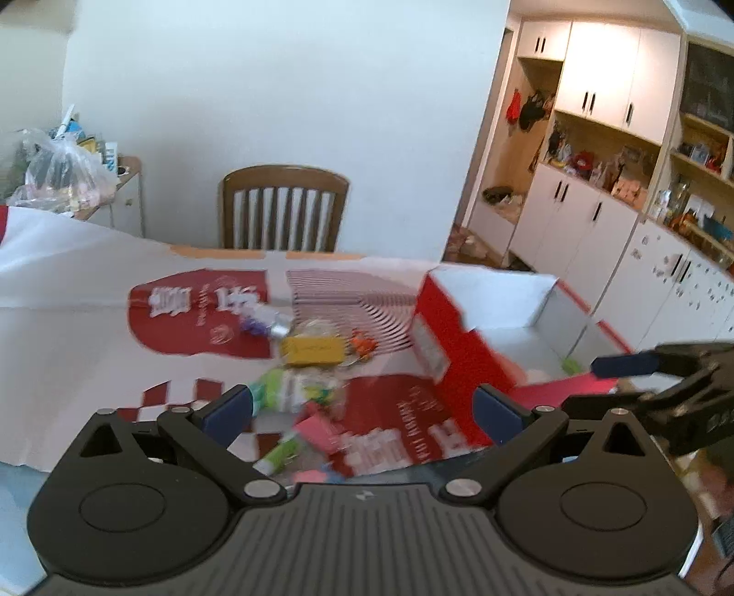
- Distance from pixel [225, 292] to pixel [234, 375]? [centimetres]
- roughly 15.0 centimetres
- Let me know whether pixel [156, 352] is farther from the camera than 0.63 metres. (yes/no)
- no
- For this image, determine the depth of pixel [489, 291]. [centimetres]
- I'd say 50.9 centimetres.
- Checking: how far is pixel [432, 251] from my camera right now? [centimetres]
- Around 153.5 centimetres.
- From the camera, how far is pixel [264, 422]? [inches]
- The depth is 13.1 inches.
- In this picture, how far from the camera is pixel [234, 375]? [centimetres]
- 37.1 centimetres, roughly.
